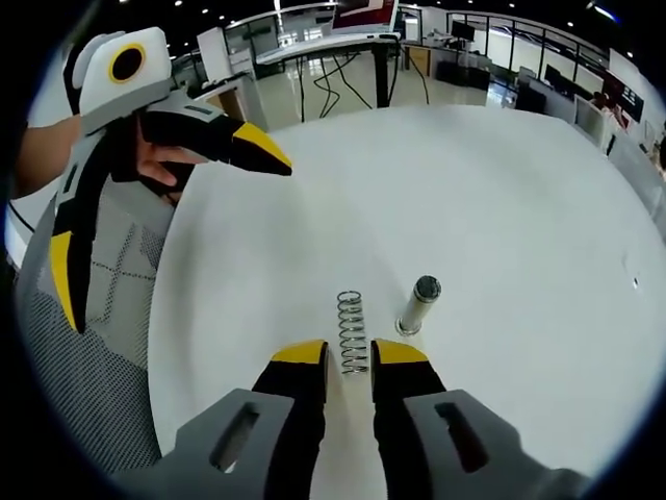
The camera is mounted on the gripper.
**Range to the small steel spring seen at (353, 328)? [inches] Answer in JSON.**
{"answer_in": 5.2}

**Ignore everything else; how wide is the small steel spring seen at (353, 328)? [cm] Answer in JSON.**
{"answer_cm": 1.7}

